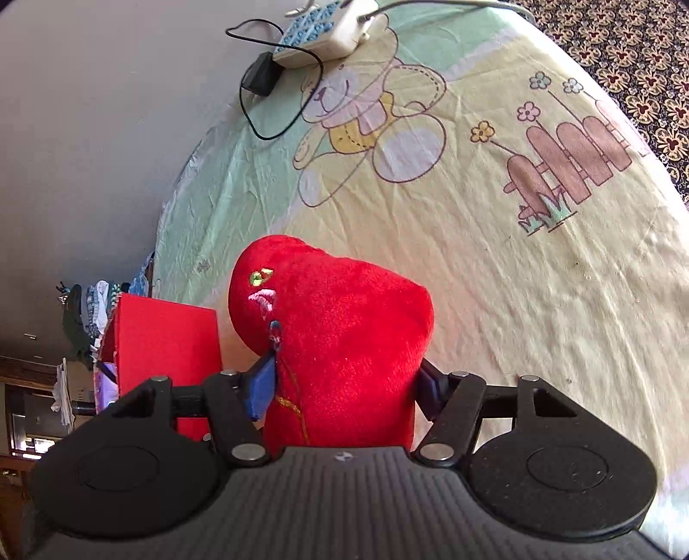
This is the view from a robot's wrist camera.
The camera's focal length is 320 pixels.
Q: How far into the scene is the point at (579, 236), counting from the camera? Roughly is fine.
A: 13 centimetres
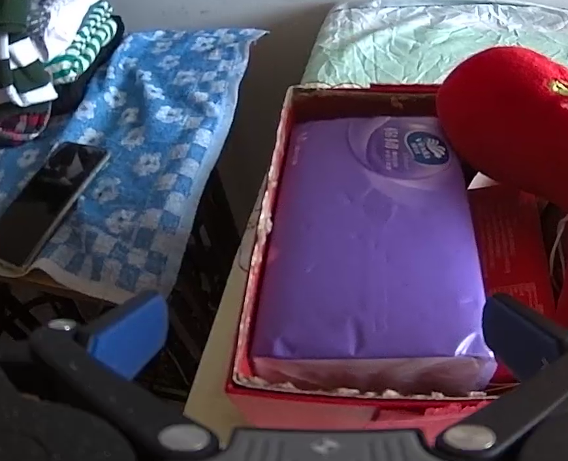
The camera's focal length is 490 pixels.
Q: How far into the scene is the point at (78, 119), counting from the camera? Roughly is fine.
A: 56 centimetres
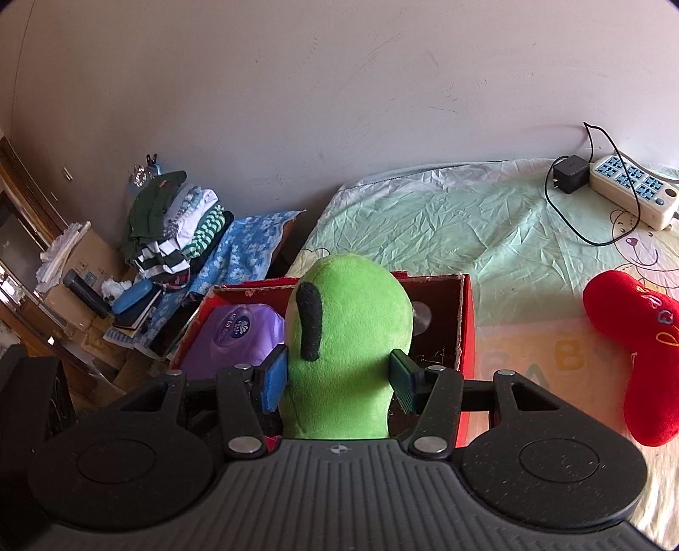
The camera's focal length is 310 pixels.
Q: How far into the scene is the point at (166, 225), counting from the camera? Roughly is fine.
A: 61 centimetres
